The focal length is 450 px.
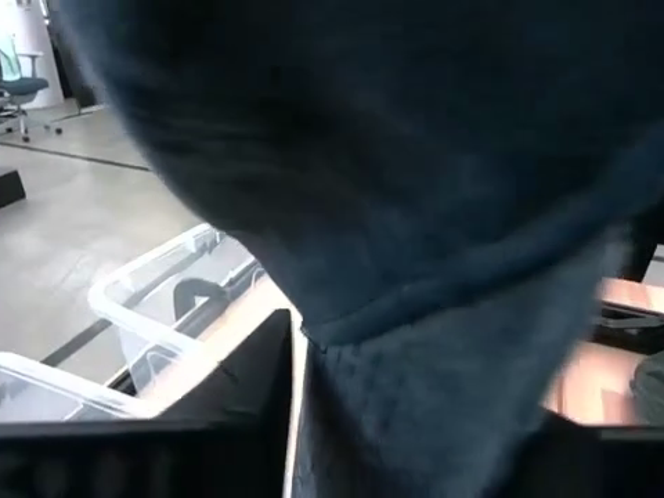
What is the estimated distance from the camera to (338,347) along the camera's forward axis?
73 millimetres

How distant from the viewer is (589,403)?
50.2 cm

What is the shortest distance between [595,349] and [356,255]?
0.614 meters

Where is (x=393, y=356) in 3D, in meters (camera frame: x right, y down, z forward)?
(0.009, 0.016, 0.067)

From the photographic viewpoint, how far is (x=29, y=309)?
1973 millimetres

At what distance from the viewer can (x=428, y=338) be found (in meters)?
0.064

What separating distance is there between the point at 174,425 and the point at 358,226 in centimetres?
3.9

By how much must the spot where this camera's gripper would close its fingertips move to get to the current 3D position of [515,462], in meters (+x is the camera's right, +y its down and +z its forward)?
(0.019, 0.004, -0.060)

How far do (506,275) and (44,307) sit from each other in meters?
2.385

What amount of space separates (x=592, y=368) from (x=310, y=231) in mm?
584

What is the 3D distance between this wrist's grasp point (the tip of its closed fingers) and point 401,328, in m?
0.045

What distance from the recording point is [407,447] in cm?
6.7

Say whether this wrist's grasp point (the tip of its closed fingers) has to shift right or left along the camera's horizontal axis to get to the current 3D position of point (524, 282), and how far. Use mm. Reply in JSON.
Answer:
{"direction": "right", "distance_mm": 25}

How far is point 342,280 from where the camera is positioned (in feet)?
0.226

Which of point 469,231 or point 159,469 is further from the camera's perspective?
point 469,231

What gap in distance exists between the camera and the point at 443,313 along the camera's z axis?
0.210ft

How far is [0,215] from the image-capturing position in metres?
2.798

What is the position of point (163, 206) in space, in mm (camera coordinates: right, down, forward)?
(-1188, -298, 3072)

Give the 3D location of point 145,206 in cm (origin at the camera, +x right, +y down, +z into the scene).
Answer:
(-131.2, -29.7, 305.5)

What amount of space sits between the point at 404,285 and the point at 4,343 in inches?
87.58

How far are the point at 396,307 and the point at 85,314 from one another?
2246 mm

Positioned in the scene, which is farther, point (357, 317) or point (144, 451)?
point (357, 317)

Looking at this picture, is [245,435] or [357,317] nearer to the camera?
[245,435]

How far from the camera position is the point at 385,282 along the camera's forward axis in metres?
0.066
